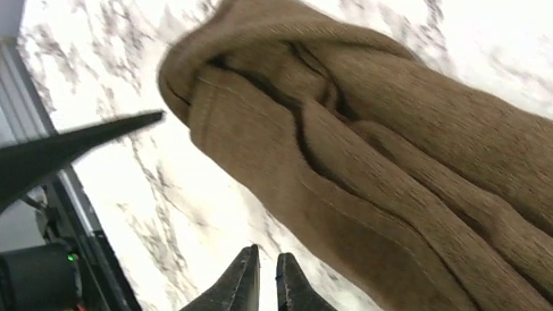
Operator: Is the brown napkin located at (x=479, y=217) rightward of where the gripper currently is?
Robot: yes
